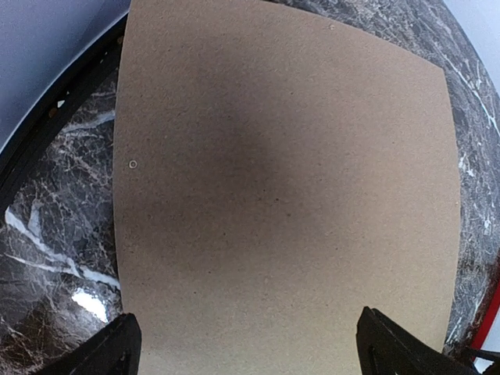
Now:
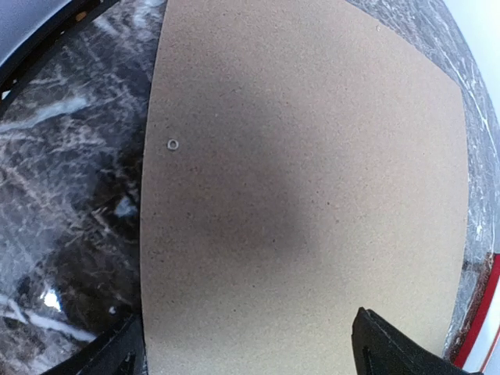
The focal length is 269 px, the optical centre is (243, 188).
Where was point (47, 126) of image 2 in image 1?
[106, 126]
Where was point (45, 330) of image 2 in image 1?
[95, 282]
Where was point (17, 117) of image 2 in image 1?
[82, 120]
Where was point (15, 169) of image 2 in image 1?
[81, 157]
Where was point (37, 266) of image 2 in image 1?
[95, 230]
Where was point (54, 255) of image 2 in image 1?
[108, 222]
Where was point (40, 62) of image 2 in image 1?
[98, 79]
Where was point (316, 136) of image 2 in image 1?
[314, 134]
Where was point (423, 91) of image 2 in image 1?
[419, 93]
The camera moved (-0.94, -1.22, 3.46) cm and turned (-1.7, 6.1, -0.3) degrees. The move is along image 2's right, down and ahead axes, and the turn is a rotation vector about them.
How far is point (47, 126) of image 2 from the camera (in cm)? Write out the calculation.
In image 1: (106, 126)
Lens distortion: too large to triangulate
Estimated depth: about 8.1 cm
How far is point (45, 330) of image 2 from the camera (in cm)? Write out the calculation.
In image 1: (95, 282)
Lens distortion: too large to triangulate
Estimated depth: about 7.8 cm
